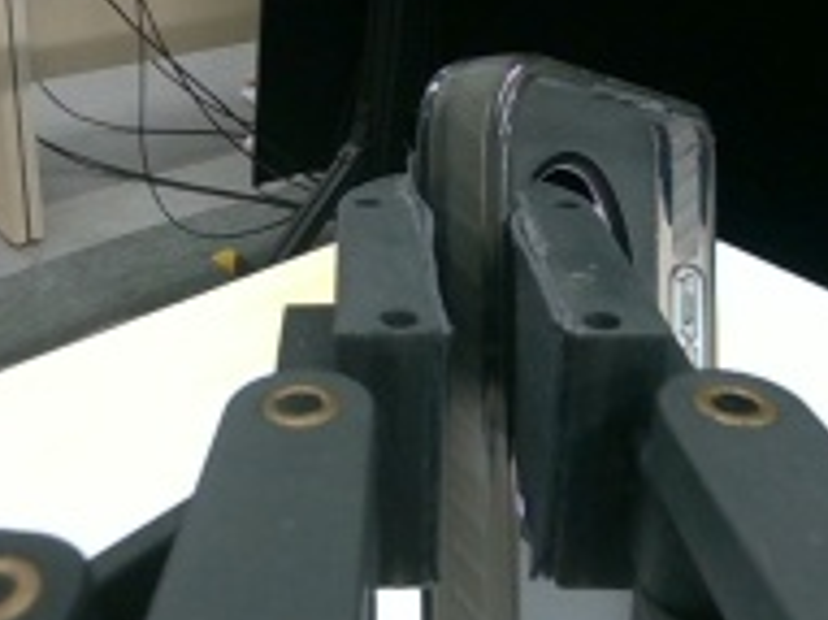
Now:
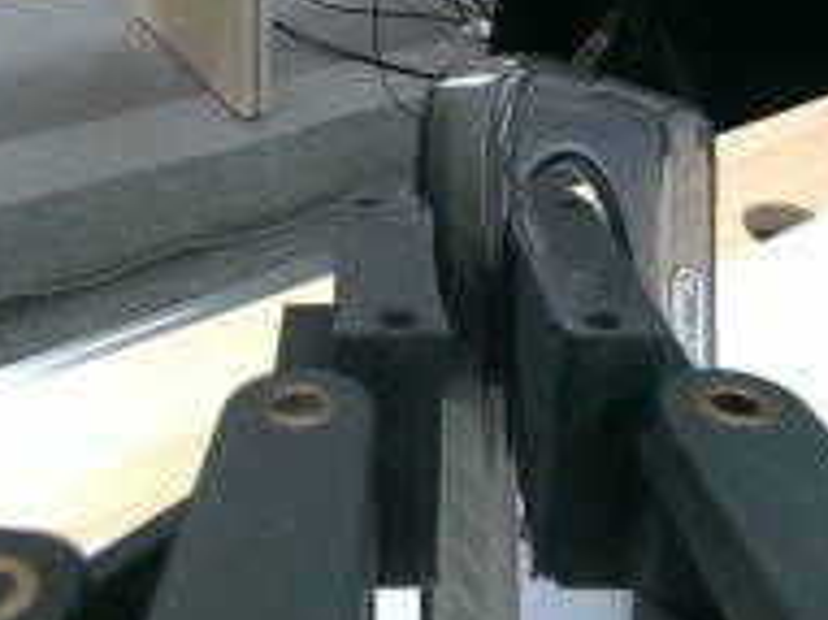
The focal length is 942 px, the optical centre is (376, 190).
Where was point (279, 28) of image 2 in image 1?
[56, 151]
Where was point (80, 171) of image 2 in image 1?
out of view
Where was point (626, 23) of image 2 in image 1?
[372, 132]
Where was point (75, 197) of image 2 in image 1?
out of view
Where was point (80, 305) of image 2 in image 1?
out of view
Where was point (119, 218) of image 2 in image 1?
out of view
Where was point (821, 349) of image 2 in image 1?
hidden
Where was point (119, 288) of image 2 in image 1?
out of view
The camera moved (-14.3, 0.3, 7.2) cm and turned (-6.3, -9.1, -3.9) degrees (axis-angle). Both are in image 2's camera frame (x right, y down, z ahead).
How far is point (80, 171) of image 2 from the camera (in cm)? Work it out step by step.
Same point in image 1: out of view, so can't triangulate
Estimated depth: about 166.3 cm
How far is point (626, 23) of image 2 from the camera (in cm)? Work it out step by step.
Same point in image 1: (372, 132)
Lens distortion: small
Without the rotation = (372, 132) rotated by (6.3, 9.1, 3.9) degrees = (531, 30)
Shift in x = 531 - 626 = -95 px
Pixels from centre = 531 - 376 = 155 px
Depth = (focal length * move right - pixels from centre * move ahead) / shift = (942 * (-14.3) - 155 * 7.2) / (-95) = (-13470.6 - 1116) / (-95) = -14586.6 / (-95) = 153.5 cm
